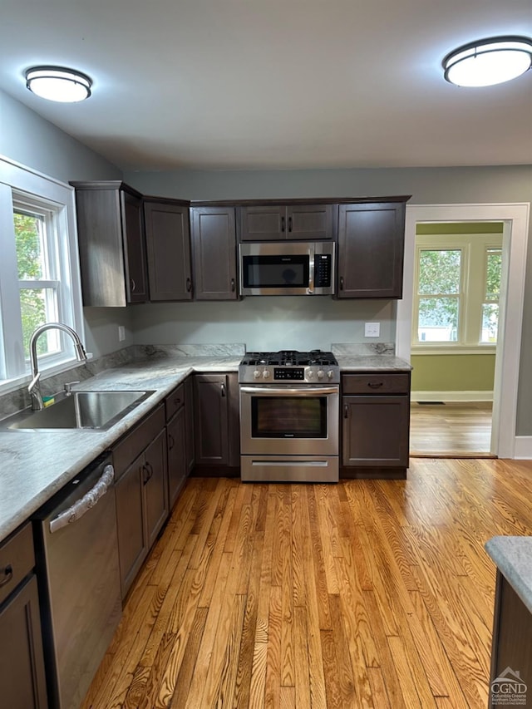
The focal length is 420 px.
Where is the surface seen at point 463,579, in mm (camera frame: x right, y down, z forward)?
(997, 1137, 2137)

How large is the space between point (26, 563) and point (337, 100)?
7.95 ft

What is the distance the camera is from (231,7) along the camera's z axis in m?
1.47

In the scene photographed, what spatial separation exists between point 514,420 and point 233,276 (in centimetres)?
269

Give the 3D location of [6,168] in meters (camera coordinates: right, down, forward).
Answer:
(-1.27, -0.91, 2.07)

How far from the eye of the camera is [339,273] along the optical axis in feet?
10.9

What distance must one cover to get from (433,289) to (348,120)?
3.61 meters

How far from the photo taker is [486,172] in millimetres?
3443

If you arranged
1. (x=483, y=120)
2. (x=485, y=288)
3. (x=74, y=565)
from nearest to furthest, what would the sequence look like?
(x=74, y=565)
(x=483, y=120)
(x=485, y=288)

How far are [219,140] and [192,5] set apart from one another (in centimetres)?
138

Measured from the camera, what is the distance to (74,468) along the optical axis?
1395mm

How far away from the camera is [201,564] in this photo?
7.47 ft

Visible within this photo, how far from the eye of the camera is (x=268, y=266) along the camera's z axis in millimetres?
3316

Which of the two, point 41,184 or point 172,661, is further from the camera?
point 41,184

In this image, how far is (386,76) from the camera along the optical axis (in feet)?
6.52

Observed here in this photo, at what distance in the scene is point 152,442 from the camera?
7.48 feet

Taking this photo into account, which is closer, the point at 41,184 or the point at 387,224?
the point at 41,184

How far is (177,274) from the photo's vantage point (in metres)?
3.34

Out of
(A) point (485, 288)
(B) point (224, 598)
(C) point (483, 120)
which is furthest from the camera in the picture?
(A) point (485, 288)

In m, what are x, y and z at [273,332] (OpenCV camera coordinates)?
(0.06, -0.20, 3.74)

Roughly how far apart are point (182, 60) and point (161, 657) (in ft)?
8.19

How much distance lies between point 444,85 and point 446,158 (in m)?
1.29

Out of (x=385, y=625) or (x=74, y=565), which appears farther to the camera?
(x=385, y=625)
